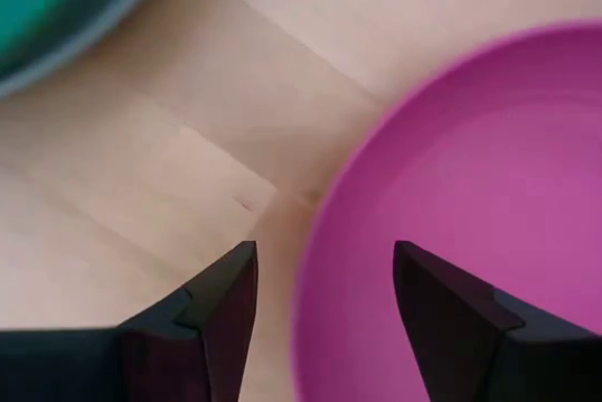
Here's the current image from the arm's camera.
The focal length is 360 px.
gap fingertips the magenta plate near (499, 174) (inches): 3.2
